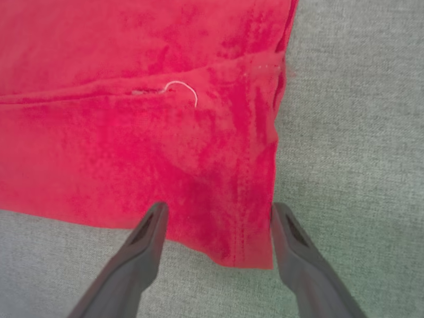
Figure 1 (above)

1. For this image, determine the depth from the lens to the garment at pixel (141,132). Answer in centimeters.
Approximately 14.0 cm.
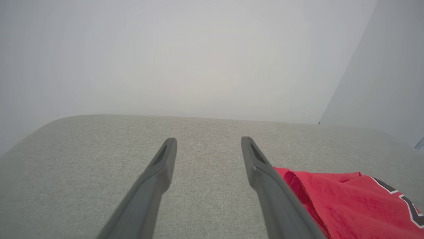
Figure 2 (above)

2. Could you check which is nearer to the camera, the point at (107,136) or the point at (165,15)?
The point at (107,136).
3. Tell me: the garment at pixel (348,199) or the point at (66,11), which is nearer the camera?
The garment at pixel (348,199).
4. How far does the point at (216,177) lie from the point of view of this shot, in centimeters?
Approximately 25.9 cm.
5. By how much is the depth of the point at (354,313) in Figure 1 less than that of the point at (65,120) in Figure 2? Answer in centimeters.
33.8 cm.
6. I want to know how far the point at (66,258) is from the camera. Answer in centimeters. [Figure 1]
Approximately 15.9 cm.
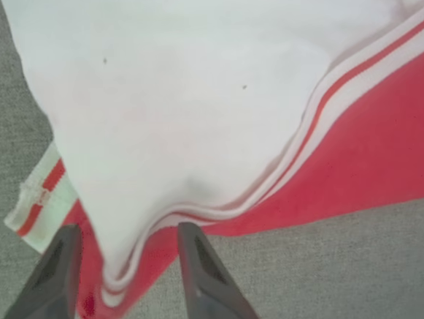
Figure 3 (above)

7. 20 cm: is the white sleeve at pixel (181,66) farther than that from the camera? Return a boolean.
False
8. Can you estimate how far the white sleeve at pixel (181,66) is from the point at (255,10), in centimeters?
Approximately 3.4 cm.
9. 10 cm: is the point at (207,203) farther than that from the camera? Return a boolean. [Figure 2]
True
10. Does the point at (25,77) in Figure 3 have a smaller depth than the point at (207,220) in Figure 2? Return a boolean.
True
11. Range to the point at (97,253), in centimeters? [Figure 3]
Approximately 13.2 cm.
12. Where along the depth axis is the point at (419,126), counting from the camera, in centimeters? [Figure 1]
Approximately 11.4 cm.
